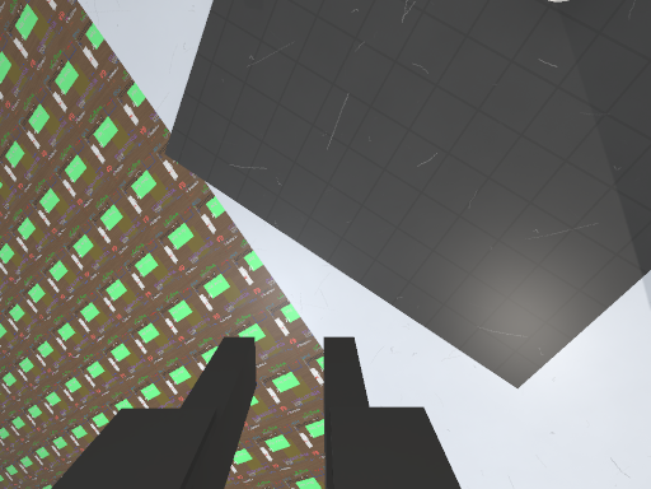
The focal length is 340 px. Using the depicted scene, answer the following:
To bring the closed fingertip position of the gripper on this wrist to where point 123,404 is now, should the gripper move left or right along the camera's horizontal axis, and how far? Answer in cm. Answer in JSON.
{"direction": "left", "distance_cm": 87.7}

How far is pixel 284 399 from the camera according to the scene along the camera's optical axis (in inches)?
47.92

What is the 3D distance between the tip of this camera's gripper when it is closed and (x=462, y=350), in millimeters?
253

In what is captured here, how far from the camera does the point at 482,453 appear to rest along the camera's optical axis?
34.0cm

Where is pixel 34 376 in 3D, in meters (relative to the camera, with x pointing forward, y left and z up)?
(1.649, 1.405, -0.637)

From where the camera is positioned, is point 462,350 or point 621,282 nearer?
point 621,282

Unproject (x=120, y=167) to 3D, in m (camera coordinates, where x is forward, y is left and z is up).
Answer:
(1.139, 0.686, 0.257)

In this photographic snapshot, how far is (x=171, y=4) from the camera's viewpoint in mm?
304

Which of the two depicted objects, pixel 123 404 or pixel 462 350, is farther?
pixel 123 404

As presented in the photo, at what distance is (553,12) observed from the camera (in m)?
0.227

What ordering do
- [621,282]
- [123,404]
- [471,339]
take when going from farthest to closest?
[123,404]
[471,339]
[621,282]

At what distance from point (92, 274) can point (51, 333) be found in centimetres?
45.2

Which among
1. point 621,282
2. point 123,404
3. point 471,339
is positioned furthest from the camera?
point 123,404

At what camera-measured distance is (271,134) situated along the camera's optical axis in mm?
308

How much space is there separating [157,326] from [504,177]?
1.351m

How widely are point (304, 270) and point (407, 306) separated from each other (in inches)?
4.13

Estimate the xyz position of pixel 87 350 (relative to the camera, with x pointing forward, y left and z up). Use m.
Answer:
(1.472, 1.030, -0.459)

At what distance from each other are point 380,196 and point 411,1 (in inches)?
5.66

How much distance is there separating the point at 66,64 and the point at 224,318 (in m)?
0.962

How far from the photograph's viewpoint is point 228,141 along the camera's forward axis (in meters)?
0.323

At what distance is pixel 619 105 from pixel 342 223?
0.703ft

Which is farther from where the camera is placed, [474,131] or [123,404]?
[123,404]

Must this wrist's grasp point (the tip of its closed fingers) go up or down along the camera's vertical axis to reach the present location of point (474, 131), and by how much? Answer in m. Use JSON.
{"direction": "up", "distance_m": 0.123}

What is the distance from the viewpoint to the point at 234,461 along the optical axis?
4.573 ft

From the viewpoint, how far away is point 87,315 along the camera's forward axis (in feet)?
4.609

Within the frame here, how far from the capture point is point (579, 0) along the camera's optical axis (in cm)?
22.1

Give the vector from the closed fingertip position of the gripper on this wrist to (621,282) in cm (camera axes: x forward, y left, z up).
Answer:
(15.1, -23.7, 0.9)
